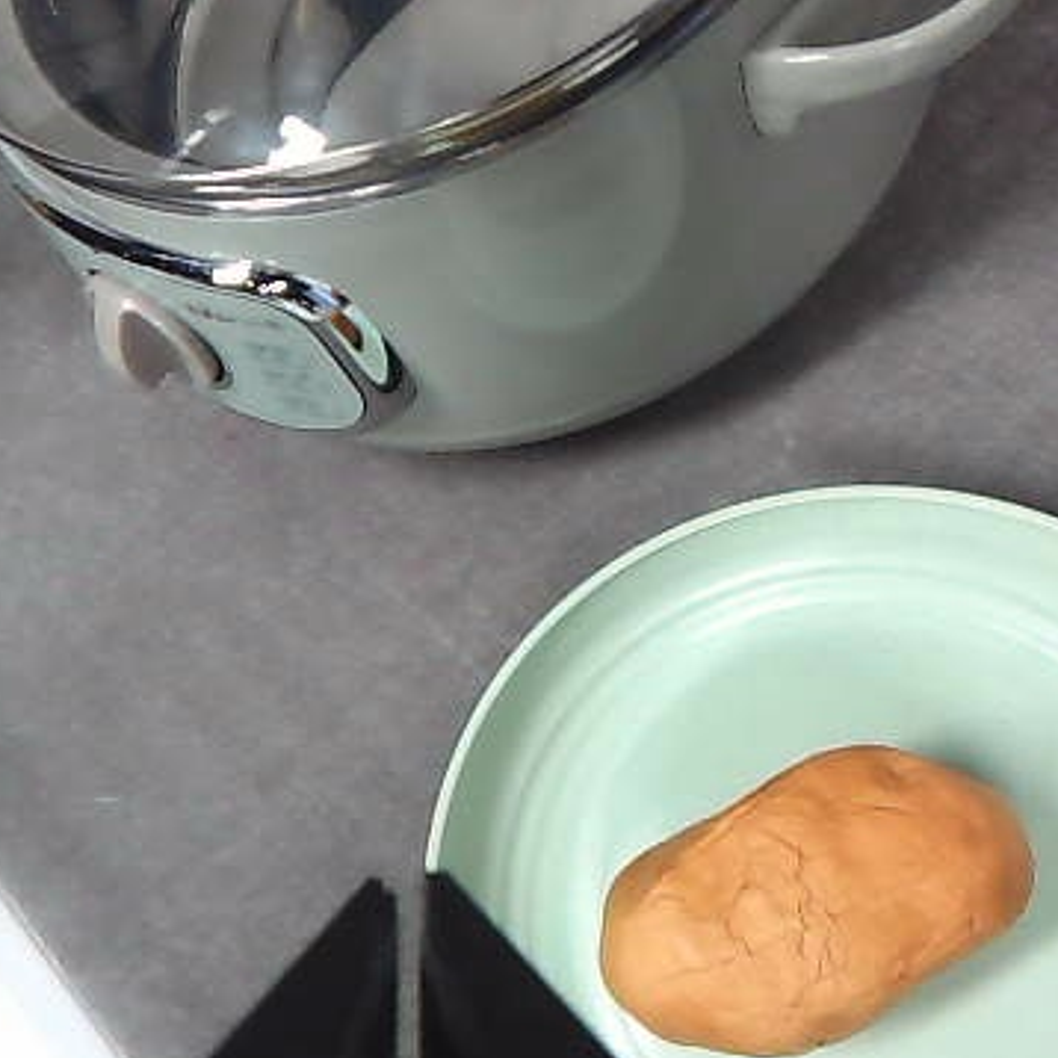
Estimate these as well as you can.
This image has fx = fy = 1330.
The horizontal direction the potato at (763, 932) must move in the image to reach the lid at (190, 51) is left.
Pushing the lid at (190, 51) to the potato at (763, 932) moves it, in depth from the camera, closer
In this shot, the vertical image direction of the lid at (190, 51) with respect to the potato at (763, 932) is up.
